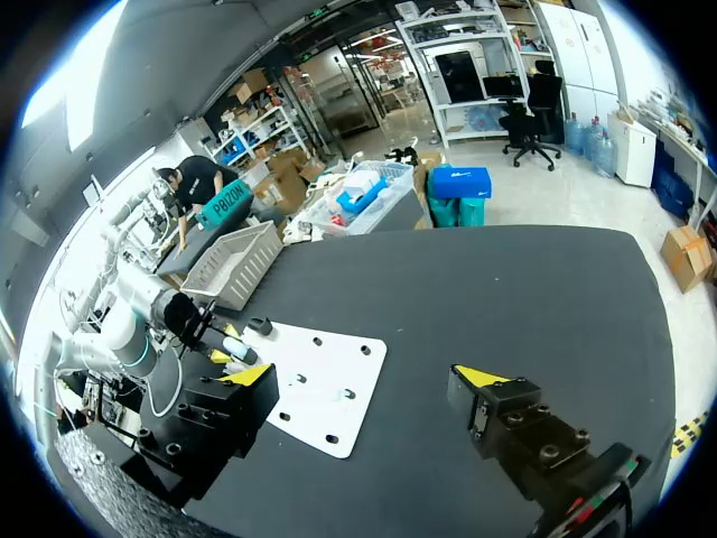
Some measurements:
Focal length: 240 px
Q: What distance separates point 546,186 from the camera?
1: 1.43 meters
2: 2.71 meters
A: 1
Q: Could you check if point 404,80 is closer to the camera than 7 meters?
1: No
2: Yes
A: 2
Q: From the camera, how far is point 266,157?
1: 4.75 meters
2: 3.31 meters
A: 2
Q: Could you estimate how far point 508,408 is from the camera?
1: 0.06 meters
2: 0.11 meters
A: 1
Q: is point 546,279 behind point 433,213 depth-wise
1: No
2: Yes
A: 1
Q: how far away is point 546,186 from point 546,279
1: 3.98 meters
2: 1.91 meters
3: 8.30 meters
4: 17.32 meters
A: 2
Q: how far apart point 508,408 and point 404,80
1: 2.63 meters
2: 1.33 meters
3: 10.37 meters
4: 5.23 meters
A: 4
Q: Determine whether point 531,126 is located at a distance greater than 1 meter from the camera.
1: Yes
2: No
A: 1
